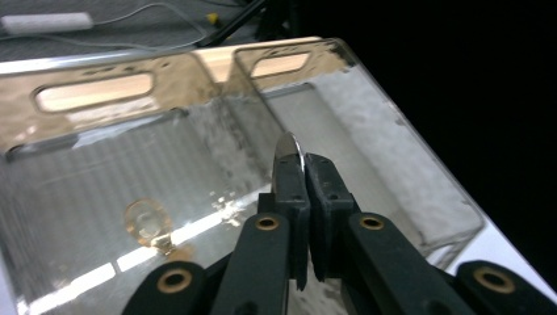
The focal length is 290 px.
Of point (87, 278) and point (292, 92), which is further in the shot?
point (292, 92)

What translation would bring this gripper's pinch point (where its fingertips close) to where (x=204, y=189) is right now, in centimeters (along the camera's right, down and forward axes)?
(-7.9, 2.2, 15.2)

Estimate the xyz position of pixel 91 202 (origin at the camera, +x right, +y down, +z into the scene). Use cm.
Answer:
(-14.8, 3.6, 22.4)

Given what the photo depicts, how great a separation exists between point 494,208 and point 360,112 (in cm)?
50.5

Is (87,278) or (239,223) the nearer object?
(87,278)

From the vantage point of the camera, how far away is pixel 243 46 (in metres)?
0.275

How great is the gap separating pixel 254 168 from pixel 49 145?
0.561 feet

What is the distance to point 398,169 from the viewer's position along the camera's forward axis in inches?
13.25

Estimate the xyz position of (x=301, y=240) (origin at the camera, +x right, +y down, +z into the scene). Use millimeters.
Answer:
(6, 23, 78)

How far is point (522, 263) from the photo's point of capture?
1.230 ft

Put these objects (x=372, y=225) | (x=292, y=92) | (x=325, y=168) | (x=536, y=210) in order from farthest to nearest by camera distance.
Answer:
(x=536, y=210) > (x=292, y=92) > (x=325, y=168) > (x=372, y=225)

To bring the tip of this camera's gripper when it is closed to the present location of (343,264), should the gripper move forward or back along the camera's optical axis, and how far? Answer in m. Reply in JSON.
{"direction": "back", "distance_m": 0.036}

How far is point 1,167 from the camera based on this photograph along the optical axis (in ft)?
0.687

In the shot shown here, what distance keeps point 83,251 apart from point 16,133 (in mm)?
104

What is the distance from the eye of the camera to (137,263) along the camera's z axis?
216 mm

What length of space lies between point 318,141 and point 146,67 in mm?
207

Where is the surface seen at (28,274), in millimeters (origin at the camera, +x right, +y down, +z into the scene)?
(-164, 77, 185)

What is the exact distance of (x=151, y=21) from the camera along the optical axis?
1294 millimetres

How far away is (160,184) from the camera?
0.830 feet

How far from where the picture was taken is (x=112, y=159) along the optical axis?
248 mm

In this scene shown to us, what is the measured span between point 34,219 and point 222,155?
148 mm

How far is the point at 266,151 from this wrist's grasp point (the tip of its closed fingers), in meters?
0.163

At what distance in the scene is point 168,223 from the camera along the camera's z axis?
0.238 m

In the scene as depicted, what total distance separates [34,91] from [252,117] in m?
0.164

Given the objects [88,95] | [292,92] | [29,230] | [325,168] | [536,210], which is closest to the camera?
[325,168]

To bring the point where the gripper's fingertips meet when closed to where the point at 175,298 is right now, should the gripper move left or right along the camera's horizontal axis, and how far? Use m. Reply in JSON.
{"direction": "left", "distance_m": 0.028}

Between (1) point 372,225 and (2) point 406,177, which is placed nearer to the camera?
(1) point 372,225
